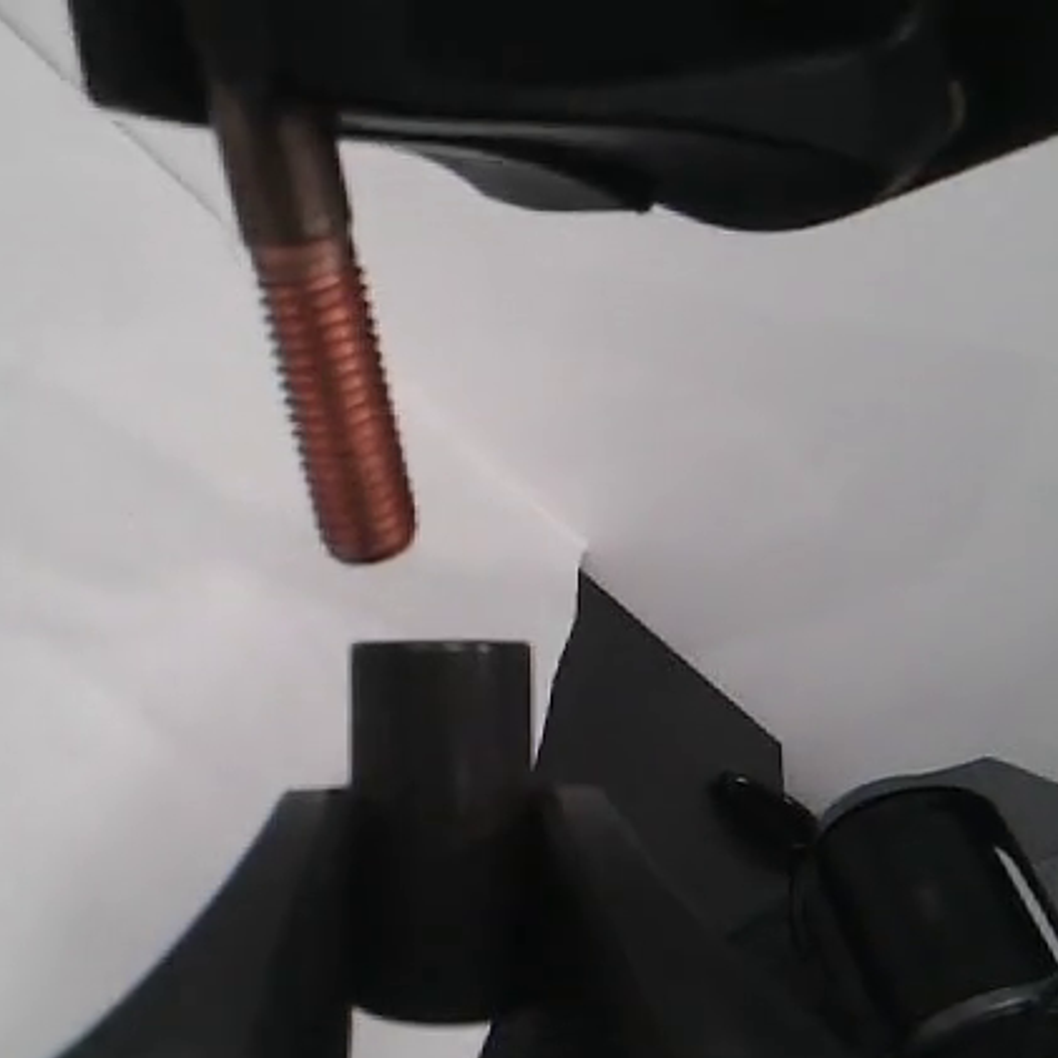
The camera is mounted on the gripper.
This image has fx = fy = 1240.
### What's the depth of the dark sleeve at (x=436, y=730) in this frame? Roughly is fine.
11 cm

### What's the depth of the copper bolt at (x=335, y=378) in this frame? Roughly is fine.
12 cm

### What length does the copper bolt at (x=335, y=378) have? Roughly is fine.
4 cm

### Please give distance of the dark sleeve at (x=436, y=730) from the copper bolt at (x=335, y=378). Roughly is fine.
3 cm

